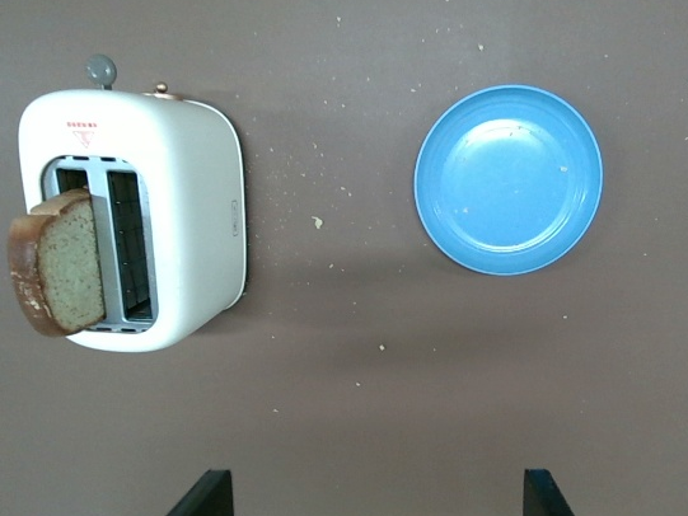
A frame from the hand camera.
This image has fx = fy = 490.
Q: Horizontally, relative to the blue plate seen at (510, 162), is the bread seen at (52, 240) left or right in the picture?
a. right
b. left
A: b
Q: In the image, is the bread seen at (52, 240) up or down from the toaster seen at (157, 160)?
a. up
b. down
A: b
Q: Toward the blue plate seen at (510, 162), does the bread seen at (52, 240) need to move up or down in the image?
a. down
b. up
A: b
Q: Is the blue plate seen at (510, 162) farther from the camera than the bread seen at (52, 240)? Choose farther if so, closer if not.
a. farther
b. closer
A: a
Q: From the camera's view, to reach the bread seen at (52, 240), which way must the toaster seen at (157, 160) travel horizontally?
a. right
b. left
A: b
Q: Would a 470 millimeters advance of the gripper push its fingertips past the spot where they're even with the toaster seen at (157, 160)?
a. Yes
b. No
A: a
